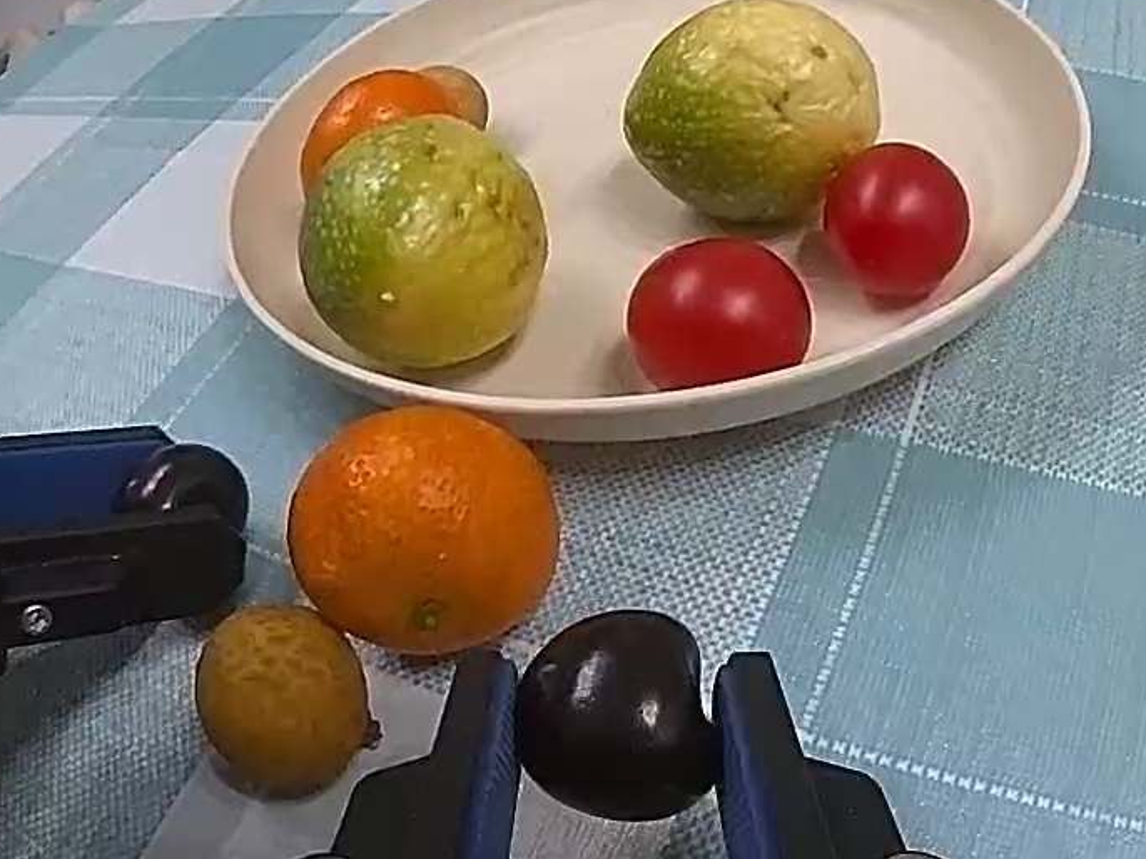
### What does the tomato at (x=715, y=313) measure across?
3.1 cm

### What distance is the tomato at (x=715, y=313) from the camera at?
16.7 cm

### Tell me the distance from the viewpoint to the cream plate at (x=558, y=34).
28.9 cm

